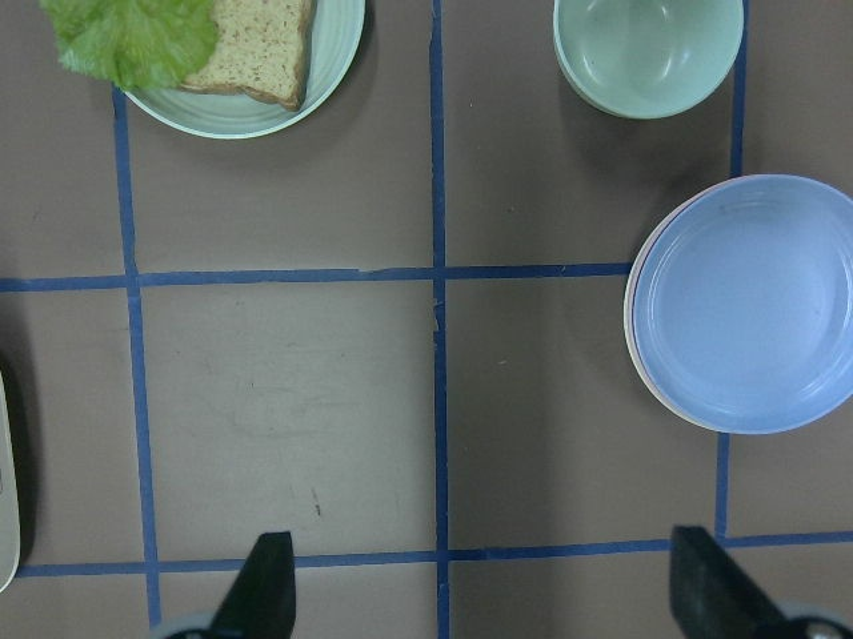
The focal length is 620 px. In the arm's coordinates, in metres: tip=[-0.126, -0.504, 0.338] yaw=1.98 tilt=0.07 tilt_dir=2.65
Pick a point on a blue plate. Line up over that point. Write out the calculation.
Blue plate: pixel (739, 298)
Going straight down, the gripper lands at: (424, 364)
Offset right in the image ≈ 0.258 m
Offset up in the image ≈ 0.049 m
Image right, in the arm's axes = (cos(yaw), sin(yaw)) = (cos(1.98), sin(1.98)) = (-0.398, 0.917)
Image up, in the arm's axes = (-sin(yaw), cos(yaw)) = (-0.917, -0.398)
Move = offset right × image right + offset up × image up = 0.258 × (-0.398, 0.917) + 0.049 × (-0.917, -0.398) = (-0.148, 0.217) m
Target = tip + move = (-0.126, -0.504) + (-0.148, 0.217) = (-0.274, -0.287) m
Length of the move = √((-0.148)² + 0.217²) = 0.263 m
Lined up before the move (within 0.02 m)? 0.263 ≥ 0.02, so no
